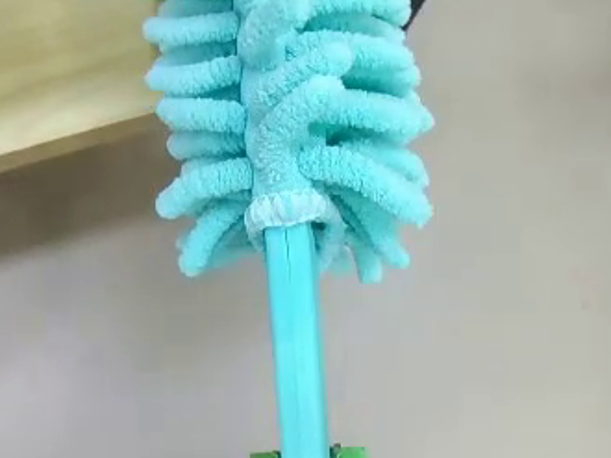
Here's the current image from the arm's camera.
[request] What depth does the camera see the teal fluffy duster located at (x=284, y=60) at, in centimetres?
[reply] Its depth is about 12.8 cm.
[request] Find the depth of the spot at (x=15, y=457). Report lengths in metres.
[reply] 0.340 m or so.
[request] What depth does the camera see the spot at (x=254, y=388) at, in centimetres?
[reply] Roughly 38.5 cm.
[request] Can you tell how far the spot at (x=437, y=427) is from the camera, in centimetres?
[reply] 40.5 cm from the camera.
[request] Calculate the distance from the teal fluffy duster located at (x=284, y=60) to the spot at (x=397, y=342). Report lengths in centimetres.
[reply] ~31.1 cm
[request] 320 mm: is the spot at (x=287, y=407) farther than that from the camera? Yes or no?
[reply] No.
